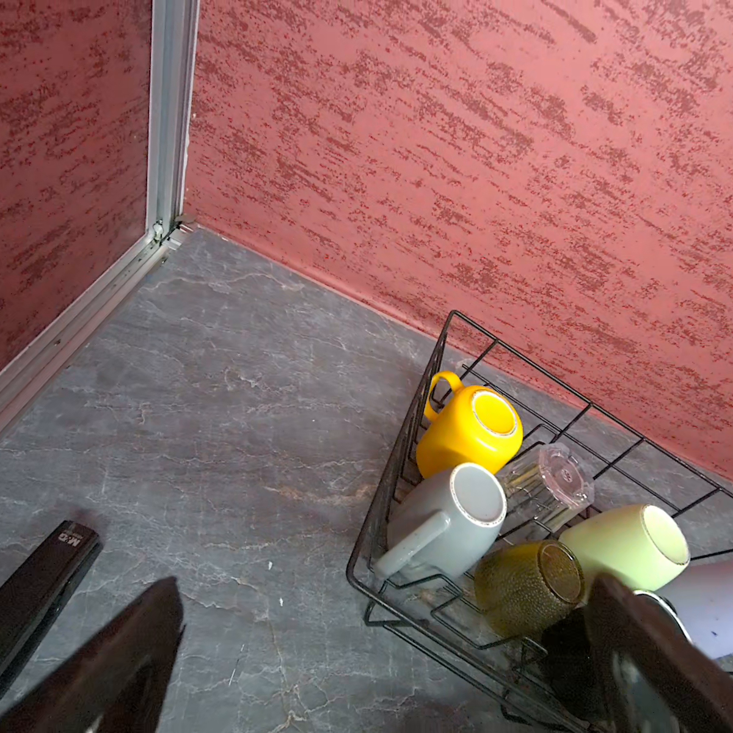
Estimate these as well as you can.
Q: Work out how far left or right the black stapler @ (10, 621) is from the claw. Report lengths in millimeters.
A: 220mm to the left
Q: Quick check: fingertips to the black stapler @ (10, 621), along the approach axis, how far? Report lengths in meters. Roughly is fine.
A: 0.09m
